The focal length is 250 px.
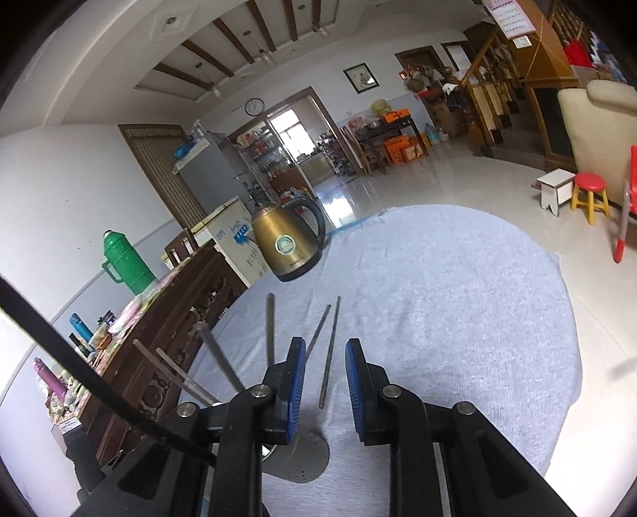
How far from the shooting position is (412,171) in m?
3.02

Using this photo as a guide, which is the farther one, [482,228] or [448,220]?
[448,220]

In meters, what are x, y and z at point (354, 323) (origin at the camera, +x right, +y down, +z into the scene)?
(0.055, 0.076, 0.419)

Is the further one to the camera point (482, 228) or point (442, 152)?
point (442, 152)

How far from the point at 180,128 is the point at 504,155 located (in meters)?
4.62

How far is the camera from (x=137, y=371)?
17.49 inches

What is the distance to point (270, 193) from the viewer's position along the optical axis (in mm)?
3696

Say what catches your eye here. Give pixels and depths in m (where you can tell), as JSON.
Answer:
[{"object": "holder", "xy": [303, 457], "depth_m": 0.208}, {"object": "standing sticks", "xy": [271, 330]}]

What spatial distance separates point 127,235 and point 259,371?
77.66 inches

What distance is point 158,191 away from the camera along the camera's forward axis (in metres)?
2.11

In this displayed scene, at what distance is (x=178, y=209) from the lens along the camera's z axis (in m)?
2.36

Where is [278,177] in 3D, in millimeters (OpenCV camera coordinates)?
(-841, -1930, 4252)

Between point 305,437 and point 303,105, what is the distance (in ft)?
16.32

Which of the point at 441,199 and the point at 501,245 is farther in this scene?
the point at 441,199

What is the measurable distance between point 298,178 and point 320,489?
4.68 metres

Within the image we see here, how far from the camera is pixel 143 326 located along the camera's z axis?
1.703 ft

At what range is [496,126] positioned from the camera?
6.359 ft

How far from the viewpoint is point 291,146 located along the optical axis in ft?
14.16
